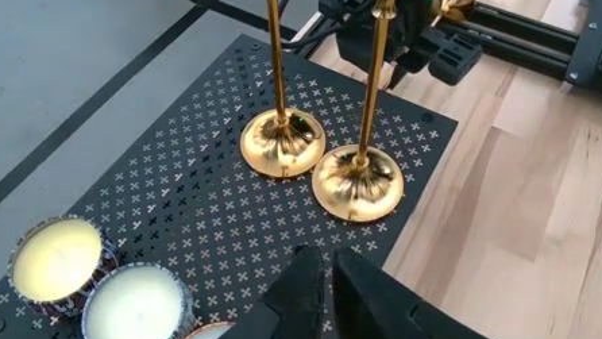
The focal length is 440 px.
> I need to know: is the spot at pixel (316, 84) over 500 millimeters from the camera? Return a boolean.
false
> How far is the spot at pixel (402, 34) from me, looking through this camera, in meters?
0.428
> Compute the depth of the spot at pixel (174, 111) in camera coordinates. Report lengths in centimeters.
37.3
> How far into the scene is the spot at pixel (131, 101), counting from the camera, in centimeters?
167.1
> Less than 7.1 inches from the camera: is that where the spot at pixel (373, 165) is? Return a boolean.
false
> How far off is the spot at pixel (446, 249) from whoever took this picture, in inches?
17.7
